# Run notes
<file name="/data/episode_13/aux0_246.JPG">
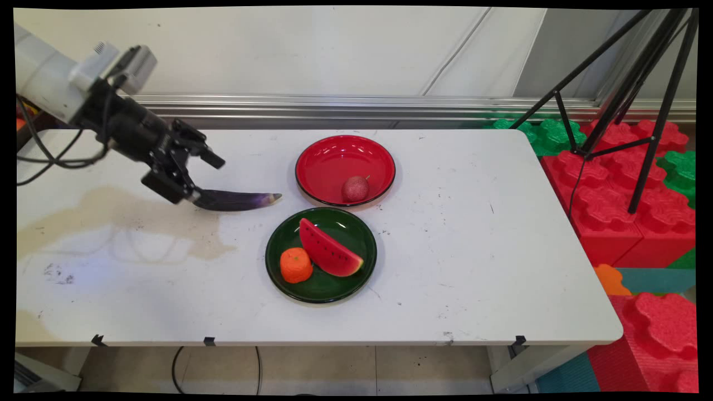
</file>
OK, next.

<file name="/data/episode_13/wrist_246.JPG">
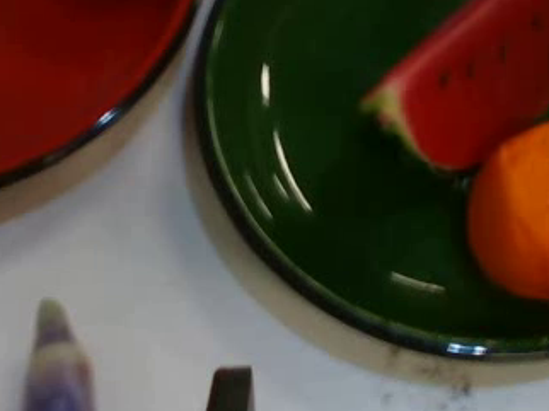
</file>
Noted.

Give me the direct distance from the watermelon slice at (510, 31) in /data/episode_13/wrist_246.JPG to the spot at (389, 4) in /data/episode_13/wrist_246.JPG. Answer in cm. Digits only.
9.2

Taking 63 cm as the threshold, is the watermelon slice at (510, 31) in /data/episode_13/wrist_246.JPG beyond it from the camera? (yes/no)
No

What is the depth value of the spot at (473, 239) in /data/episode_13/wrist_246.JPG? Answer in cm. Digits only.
40.4

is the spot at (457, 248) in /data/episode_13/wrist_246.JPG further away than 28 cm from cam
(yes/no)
Yes

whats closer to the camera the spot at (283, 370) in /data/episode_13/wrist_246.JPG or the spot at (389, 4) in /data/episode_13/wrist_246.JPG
spot at (283, 370) in /data/episode_13/wrist_246.JPG

